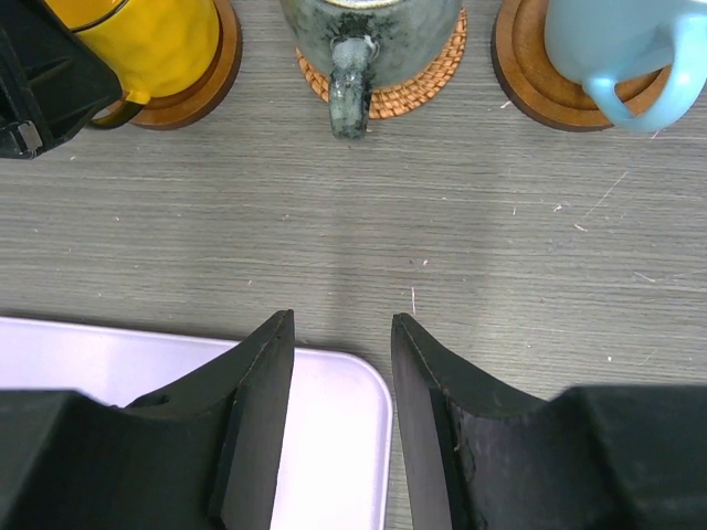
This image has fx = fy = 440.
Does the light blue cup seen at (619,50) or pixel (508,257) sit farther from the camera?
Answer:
It would be pixel (508,257).
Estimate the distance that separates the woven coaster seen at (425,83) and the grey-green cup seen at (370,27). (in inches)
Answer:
Best guess: 3.3 in.
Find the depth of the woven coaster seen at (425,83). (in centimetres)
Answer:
I'd say 26.7 cm.
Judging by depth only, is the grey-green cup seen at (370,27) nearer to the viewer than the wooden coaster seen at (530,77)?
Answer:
yes
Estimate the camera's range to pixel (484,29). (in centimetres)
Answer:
It's 26.9 cm away.
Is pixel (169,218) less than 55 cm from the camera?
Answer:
yes
